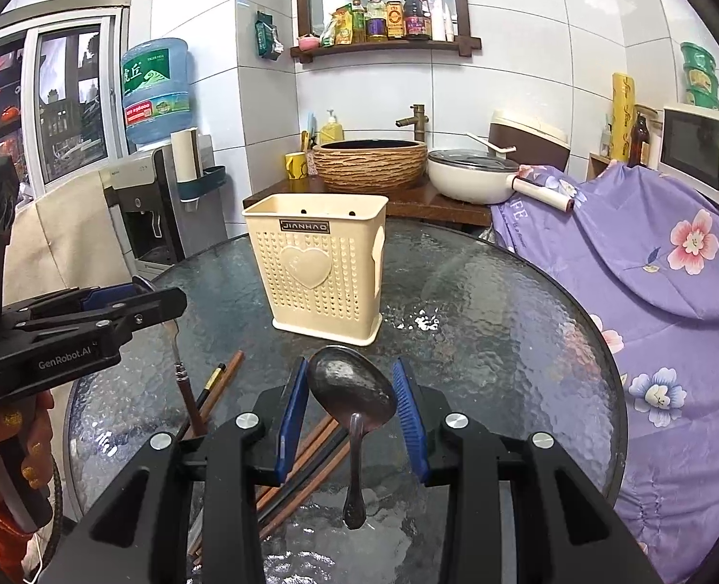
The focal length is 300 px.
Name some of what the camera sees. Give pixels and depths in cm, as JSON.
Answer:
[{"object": "all-metal spoon", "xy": [350, 391], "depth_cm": 10.9}]

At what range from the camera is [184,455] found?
0.064 metres

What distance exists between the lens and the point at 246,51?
28.60 inches

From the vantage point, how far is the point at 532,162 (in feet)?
2.569

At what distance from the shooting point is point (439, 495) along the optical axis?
191 mm

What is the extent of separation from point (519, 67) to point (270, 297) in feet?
4.033

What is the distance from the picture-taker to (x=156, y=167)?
0.701 metres

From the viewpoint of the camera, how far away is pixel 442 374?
30.0 centimetres

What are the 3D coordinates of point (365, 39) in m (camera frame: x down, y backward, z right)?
(-0.966, -0.830, 0.034)

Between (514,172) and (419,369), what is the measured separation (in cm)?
66.7

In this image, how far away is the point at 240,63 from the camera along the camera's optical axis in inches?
28.53

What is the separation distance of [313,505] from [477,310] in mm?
318

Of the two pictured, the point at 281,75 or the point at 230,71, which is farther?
the point at 281,75

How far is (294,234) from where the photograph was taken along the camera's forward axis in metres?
0.281

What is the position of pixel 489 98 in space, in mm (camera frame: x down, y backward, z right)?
(-756, -900, 519)

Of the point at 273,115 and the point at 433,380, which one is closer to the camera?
the point at 433,380

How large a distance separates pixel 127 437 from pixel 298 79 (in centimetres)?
138.9

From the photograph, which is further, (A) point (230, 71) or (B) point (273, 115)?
(B) point (273, 115)
